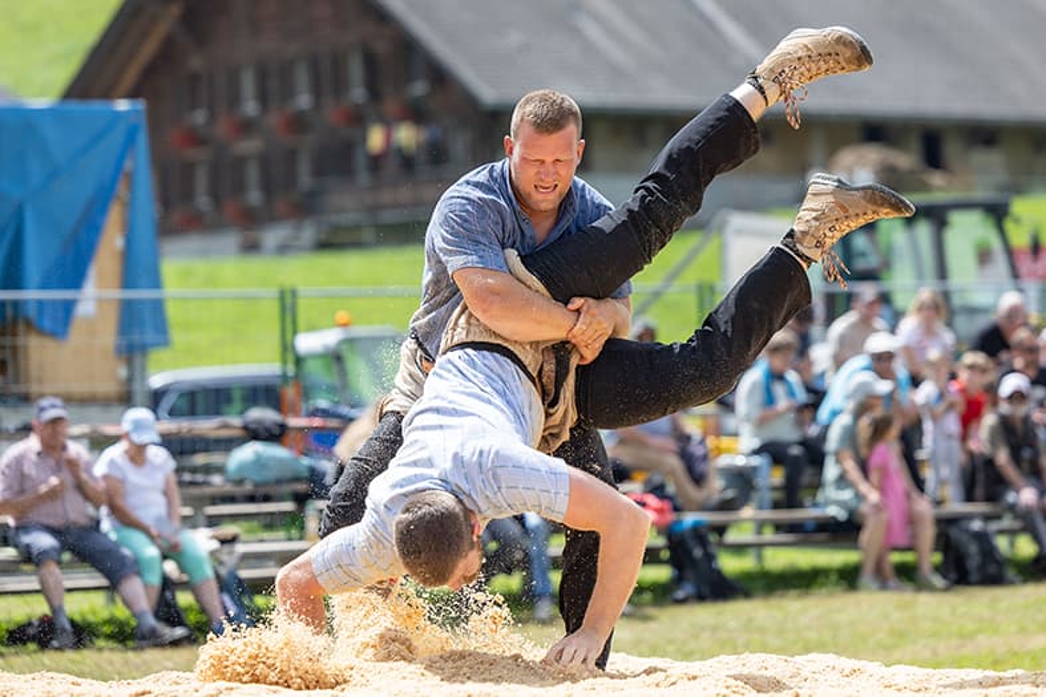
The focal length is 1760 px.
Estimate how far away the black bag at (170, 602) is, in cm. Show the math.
Edge pixels: (165, 575), (183, 626)
Real size ≈ 33.2 cm
Apparent size = √((183 − 165)² + (626 − 575)²) = 54 px
Depth = focal length × real size ÷ apparent size = 1760 × 33.2 ÷ 54 = 1082.1 cm
